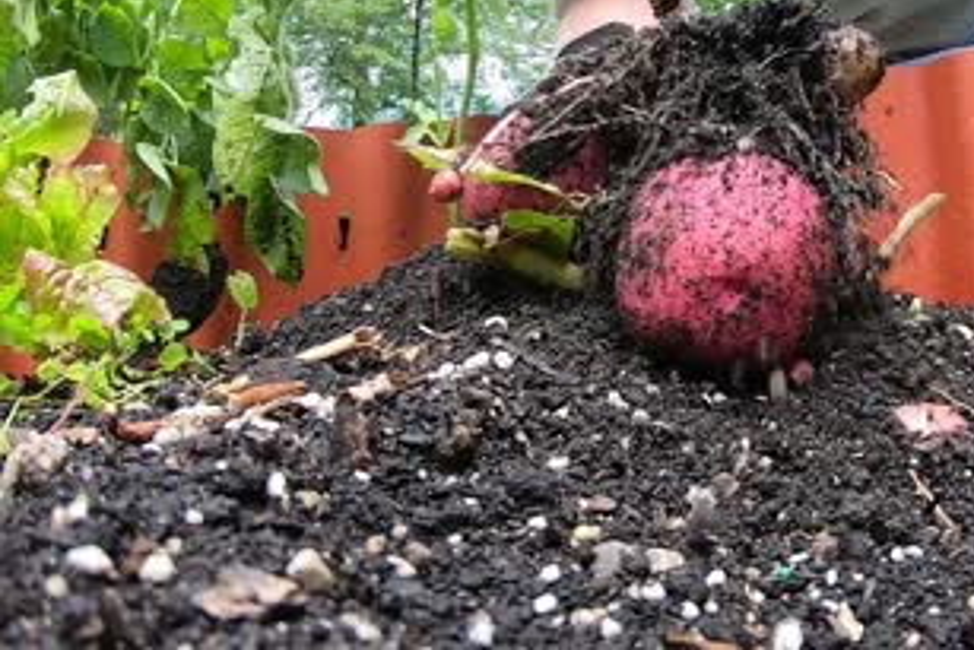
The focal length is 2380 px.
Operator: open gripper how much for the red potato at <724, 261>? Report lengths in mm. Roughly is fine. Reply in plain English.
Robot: The width across the red potato at <724, 261> works out to 82 millimeters.
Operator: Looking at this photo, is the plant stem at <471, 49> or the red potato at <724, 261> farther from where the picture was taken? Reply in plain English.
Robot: For the plant stem at <471, 49> versus the red potato at <724, 261>, the deeper object is the plant stem.
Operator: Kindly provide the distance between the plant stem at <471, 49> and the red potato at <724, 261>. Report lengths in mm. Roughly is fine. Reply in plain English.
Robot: The segment joining the plant stem at <471, 49> and the red potato at <724, 261> has a length of 243 millimeters.
